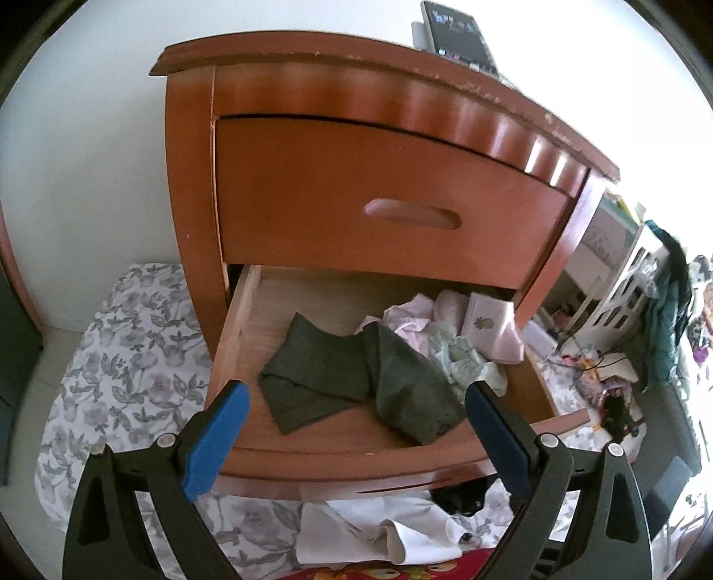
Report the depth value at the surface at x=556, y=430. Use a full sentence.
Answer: The depth of the surface at x=556, y=430 is 183 mm.
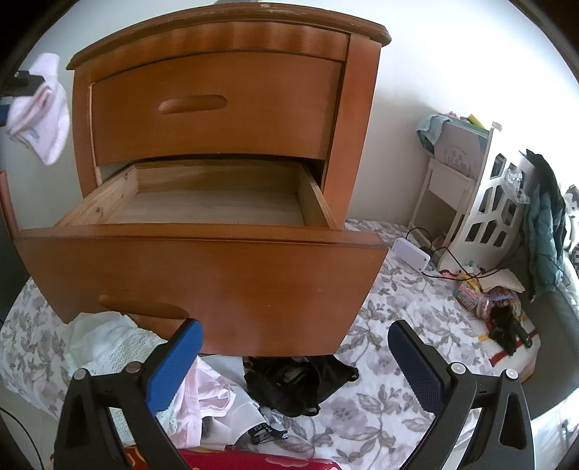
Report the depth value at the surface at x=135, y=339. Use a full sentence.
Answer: The depth of the surface at x=135, y=339 is 125 mm.
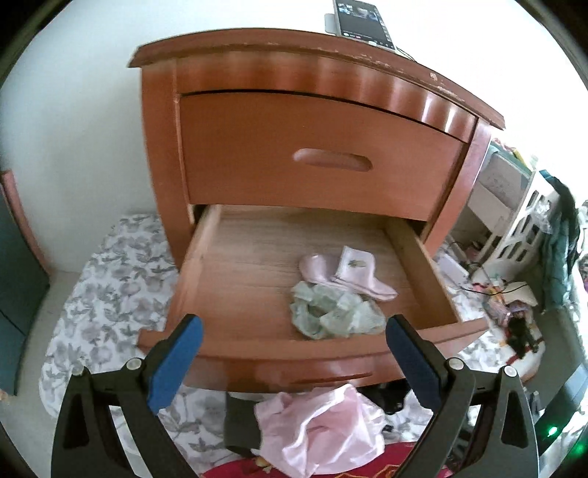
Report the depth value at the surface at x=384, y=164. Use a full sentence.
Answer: The depth of the surface at x=384, y=164 is 232 mm.
